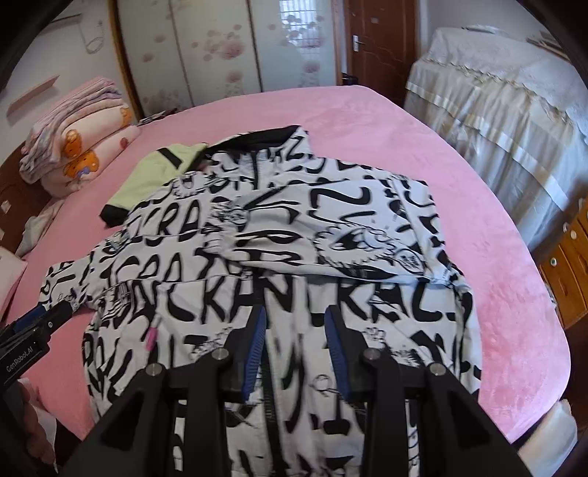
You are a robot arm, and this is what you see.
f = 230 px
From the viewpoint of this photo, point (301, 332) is 24.5 centimeters away.
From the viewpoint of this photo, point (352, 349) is 8.2 centimeters away.
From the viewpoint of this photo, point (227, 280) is 31.8 centimeters away.
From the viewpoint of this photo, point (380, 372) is 6.6 centimeters away.
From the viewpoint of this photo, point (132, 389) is 5.1 centimeters away.
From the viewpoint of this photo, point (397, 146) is 53.2 centimeters away.
